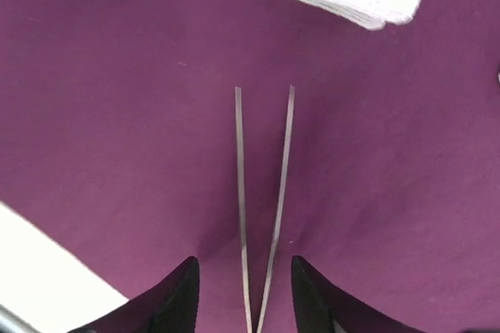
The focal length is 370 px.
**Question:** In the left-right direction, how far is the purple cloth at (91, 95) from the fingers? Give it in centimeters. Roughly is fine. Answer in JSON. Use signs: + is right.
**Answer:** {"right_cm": -5}

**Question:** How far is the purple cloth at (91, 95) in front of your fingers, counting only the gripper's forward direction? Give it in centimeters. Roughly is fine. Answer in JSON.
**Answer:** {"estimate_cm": 3}

